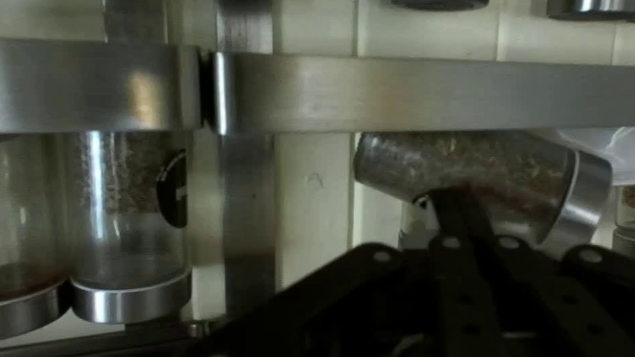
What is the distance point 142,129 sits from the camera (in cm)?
14.3

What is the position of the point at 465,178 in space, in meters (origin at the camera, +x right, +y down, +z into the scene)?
(0.053, 0.000, 0.173)

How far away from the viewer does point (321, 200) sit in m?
0.253

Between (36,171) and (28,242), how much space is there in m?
0.026

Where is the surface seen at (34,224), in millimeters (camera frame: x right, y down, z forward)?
(-102, 16, 189)

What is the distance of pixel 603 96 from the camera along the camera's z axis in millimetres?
184

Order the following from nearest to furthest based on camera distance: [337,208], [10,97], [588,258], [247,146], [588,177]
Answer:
[588,258] → [10,97] → [588,177] → [247,146] → [337,208]

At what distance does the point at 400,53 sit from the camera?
0.816ft

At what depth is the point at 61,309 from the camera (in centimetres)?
19.2

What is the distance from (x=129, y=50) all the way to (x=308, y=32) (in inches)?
4.41

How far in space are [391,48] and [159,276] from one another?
0.151 m

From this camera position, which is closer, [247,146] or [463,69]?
[463,69]

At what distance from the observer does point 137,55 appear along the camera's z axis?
139 millimetres

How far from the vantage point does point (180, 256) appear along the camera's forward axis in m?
0.202

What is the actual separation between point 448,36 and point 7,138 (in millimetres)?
199

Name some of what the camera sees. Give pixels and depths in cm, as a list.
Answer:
- lid [580, 201]: 16.4 cm

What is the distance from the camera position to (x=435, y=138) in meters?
0.175

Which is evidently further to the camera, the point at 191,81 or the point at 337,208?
the point at 337,208
